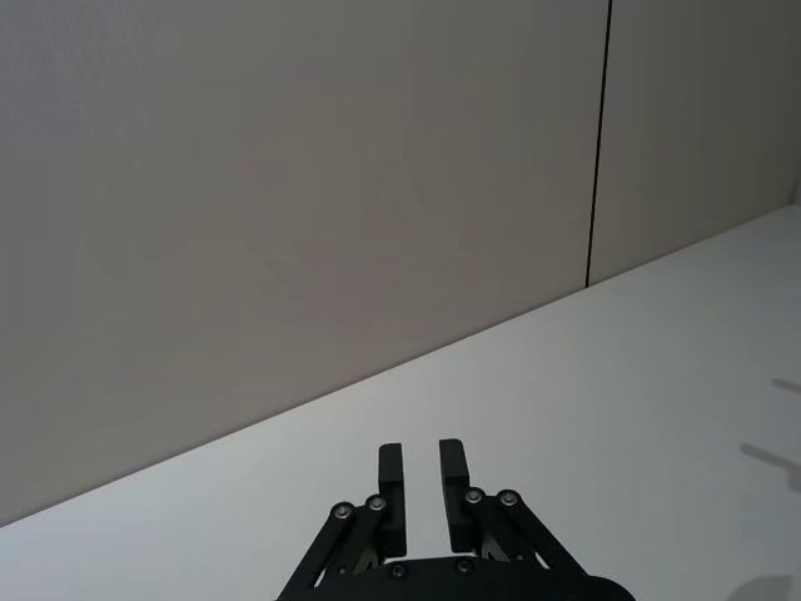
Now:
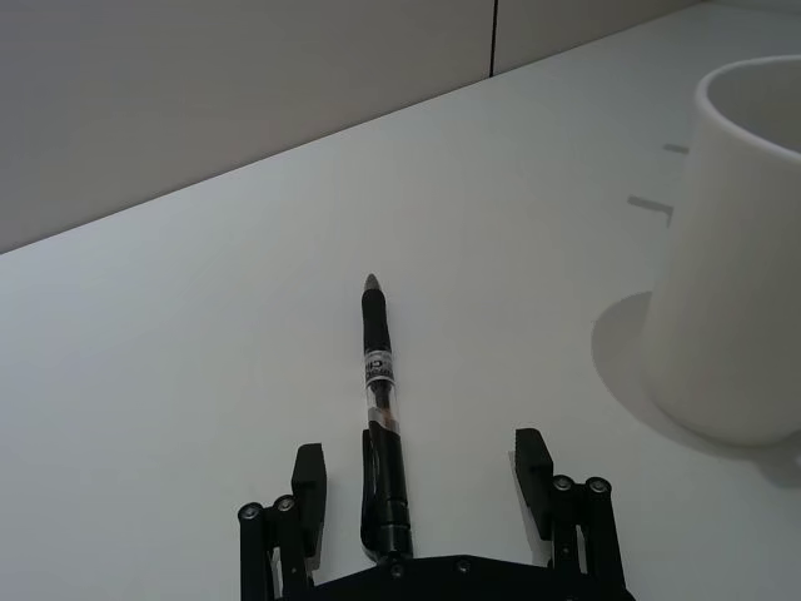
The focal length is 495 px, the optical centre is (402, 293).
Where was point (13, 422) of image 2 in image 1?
out of view
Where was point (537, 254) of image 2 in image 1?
[649, 512]
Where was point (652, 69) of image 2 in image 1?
[749, 283]
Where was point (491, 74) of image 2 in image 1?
[586, 285]
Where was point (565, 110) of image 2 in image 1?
[663, 332]
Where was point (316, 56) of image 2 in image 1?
[434, 292]
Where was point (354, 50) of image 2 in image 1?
[466, 284]
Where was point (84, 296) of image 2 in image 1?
[234, 527]
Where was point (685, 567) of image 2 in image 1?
out of view
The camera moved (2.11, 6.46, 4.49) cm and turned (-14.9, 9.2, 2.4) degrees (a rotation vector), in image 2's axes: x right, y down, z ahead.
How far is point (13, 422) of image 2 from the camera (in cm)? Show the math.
Same point in image 1: out of view, so can't triangulate
Estimated depth ≈ 19.5 cm
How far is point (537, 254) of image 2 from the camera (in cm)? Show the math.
Same point in image 1: (649, 512)
Lens distortion: small
With the camera's turn undone = (649, 512) rotated by (14.9, -9.2, -2.4) degrees = (548, 355)
Shift in y = 355 - 254 = 101 px
Pixels from centre = 355 - 293 = 62 px
Depth = (focal length * move down - pixels from centre * move ahead) / shift = (495 * 6.46 - 62 * 4.49) / 101 = (3197.7 - 278.38) / 101 = 2919.32 / 101 = 28.9 cm
